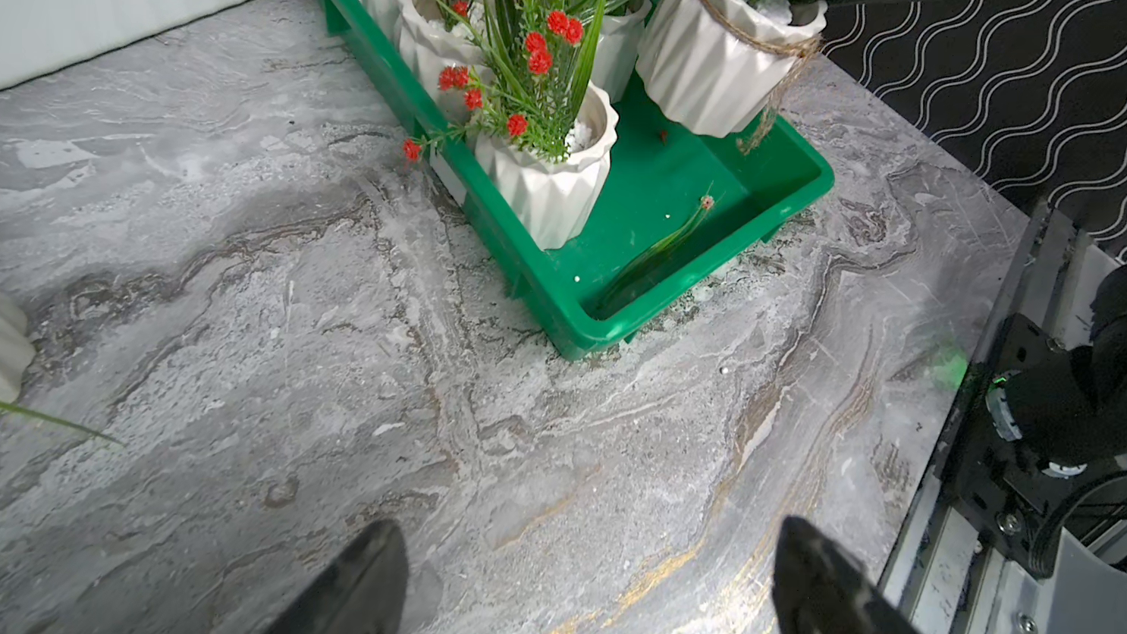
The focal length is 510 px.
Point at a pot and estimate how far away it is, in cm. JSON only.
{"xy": [707, 76], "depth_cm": 29.6}
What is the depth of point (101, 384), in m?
0.24
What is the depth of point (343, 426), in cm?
25.7
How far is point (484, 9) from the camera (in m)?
0.23
